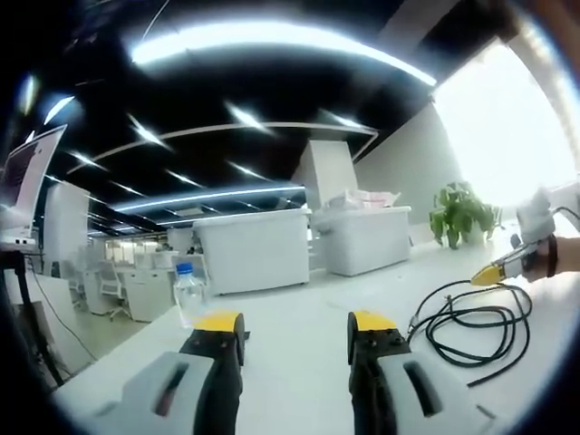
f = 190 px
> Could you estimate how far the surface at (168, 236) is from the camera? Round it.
16 feet
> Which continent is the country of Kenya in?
Kenya is in Africa.
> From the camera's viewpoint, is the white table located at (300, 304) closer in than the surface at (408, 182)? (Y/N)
Y
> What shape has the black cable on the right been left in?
Loose, rounded loops
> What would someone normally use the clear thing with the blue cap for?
It's a bottle, normally used for holding water or another drink.
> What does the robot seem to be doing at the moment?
Unclear; its gripper is open and empty
